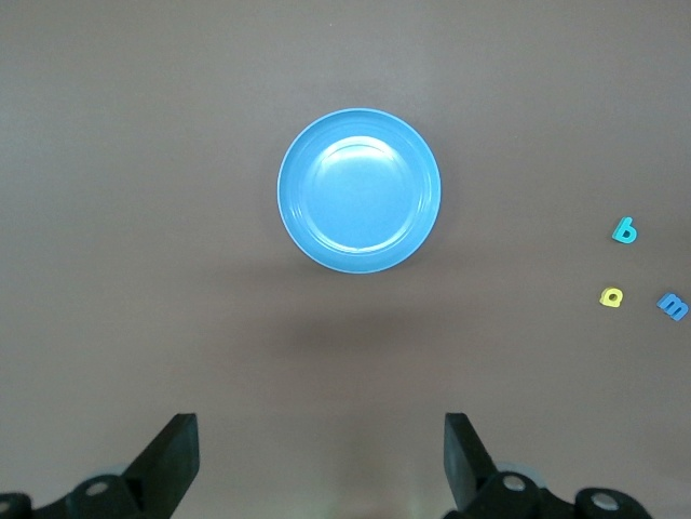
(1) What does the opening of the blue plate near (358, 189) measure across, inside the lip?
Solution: 0.185 m
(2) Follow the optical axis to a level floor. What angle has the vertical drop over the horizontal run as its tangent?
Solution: 78°
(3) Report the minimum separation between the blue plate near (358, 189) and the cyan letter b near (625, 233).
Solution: 0.231 m
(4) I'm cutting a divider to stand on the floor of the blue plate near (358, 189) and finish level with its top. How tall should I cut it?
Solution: 0.018 m
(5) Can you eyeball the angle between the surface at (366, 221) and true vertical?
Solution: 88°
